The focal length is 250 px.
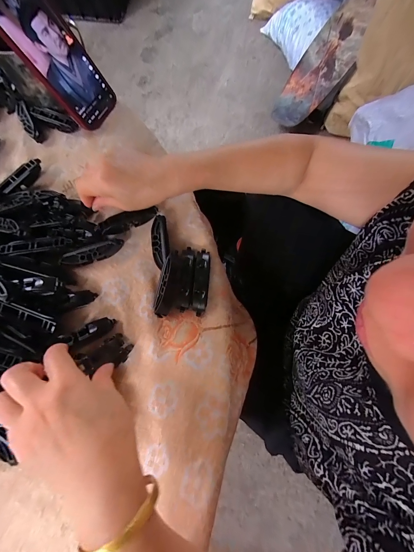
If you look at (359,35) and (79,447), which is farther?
(359,35)

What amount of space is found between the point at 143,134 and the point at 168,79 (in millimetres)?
1099

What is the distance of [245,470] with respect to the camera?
36.25 inches

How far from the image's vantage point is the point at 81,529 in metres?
0.160

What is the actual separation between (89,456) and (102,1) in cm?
165.5

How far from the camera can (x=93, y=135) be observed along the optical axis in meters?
0.373

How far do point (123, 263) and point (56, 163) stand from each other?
18.6 centimetres

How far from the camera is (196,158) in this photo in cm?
30.7

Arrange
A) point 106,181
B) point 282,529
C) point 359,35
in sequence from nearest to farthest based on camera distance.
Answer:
point 106,181
point 282,529
point 359,35

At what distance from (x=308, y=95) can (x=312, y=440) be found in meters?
1.443

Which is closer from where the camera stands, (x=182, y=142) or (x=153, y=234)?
(x=153, y=234)

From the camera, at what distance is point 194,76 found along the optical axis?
1186mm

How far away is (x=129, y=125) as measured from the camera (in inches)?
14.92

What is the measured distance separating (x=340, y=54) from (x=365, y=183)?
1362 mm

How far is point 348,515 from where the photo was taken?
0.659ft

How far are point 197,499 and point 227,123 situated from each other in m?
1.381

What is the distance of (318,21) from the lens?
1.340m

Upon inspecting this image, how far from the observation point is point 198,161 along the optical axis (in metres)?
0.307

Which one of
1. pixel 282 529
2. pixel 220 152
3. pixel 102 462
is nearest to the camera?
pixel 102 462

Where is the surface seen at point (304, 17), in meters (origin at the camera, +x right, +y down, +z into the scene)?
(0.512, -1.349, 1.301)

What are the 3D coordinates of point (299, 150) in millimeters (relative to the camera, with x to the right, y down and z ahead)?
(115, -157, 311)

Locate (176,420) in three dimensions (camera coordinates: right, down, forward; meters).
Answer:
(-0.034, 0.161, 0.276)

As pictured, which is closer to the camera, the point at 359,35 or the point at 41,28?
the point at 41,28
